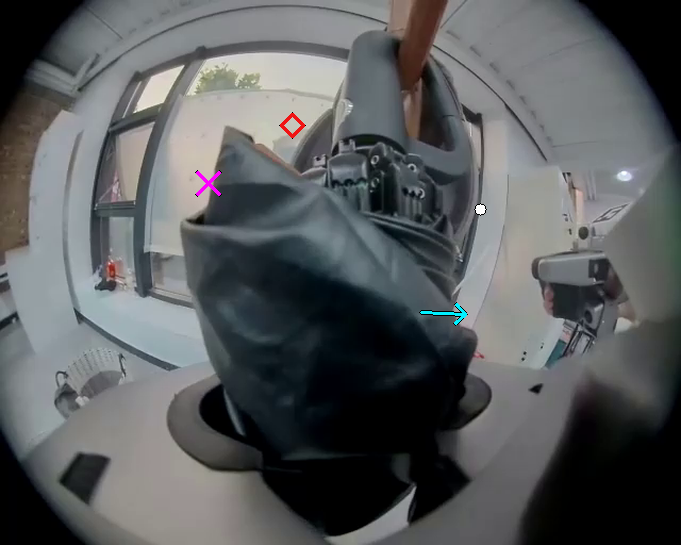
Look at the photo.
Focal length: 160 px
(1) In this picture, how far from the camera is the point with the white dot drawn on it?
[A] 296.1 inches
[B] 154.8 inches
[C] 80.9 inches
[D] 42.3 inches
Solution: D
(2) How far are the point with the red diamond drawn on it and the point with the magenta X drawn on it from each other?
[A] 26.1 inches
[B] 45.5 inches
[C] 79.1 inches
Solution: A
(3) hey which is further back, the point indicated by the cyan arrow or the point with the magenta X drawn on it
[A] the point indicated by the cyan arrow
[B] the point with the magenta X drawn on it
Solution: A
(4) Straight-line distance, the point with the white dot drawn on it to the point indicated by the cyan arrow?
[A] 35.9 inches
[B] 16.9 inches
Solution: A
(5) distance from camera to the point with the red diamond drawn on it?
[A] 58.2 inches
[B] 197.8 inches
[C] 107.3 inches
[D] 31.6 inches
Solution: D
